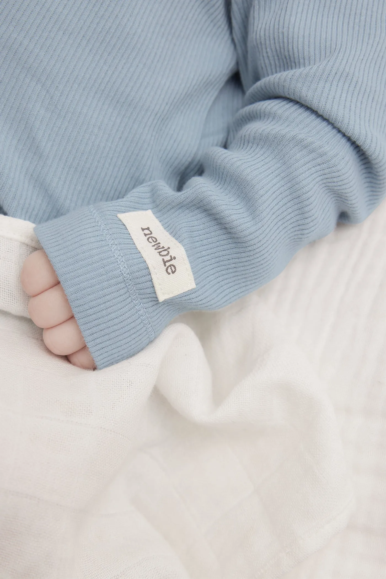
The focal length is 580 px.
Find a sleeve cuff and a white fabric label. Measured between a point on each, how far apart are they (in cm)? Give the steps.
Sleeve cuff: at (105, 285), depth ≈ 22.2 cm
White fabric label: at (160, 254), depth ≈ 22.8 cm
Offset across the image ≈ 2.4 cm
Depth offset = 22.8 − 22.2 = 0.6 cm
Distance = √(offset across the image² + depth offset²) = √(2.4² + 0.6²) = 2.5 cm
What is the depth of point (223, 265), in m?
0.24
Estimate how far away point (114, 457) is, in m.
0.22
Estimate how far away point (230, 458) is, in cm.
25.1
